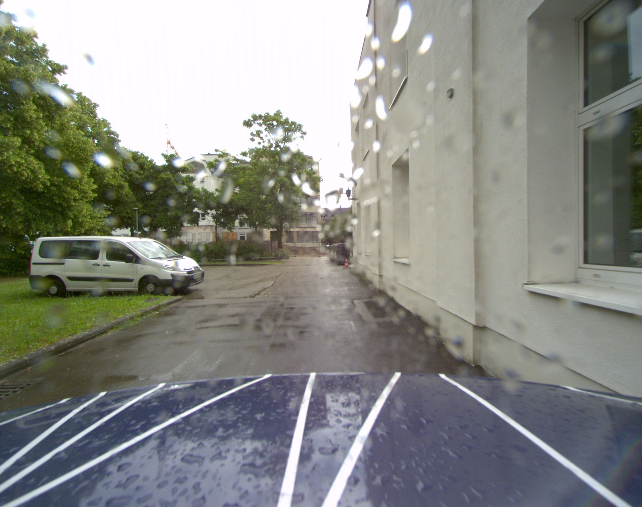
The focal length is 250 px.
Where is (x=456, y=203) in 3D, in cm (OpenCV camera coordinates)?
(163, -60, 307)

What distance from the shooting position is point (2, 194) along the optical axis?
10.3 meters

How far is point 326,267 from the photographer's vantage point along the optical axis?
15.9 metres

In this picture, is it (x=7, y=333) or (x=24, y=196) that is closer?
(x=7, y=333)

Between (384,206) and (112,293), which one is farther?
(112,293)

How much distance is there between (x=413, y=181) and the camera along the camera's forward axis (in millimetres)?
4638

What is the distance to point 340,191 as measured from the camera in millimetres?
12249

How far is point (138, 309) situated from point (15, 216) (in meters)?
11.2

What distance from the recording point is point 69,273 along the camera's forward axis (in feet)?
23.6

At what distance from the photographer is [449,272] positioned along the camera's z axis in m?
3.25

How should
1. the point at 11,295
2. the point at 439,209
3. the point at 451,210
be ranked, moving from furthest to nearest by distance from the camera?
the point at 11,295 > the point at 439,209 > the point at 451,210

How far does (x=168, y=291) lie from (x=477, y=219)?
7.72 metres

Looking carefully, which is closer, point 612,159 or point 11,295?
point 612,159

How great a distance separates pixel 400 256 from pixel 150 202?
24.4m

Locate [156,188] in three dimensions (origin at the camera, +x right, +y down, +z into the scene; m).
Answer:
(-15.51, -6.11, 23.11)

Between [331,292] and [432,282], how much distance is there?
14.9 ft

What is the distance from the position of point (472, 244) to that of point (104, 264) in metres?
9.19

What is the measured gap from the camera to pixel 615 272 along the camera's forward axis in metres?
2.22

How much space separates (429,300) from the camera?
13.7ft

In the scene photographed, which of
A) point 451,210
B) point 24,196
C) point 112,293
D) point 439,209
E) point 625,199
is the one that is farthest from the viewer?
point 24,196

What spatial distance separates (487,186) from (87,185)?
18314 mm

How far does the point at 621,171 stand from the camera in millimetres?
2138

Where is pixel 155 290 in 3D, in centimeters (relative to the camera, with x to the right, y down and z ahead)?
(-481, 106, 719)
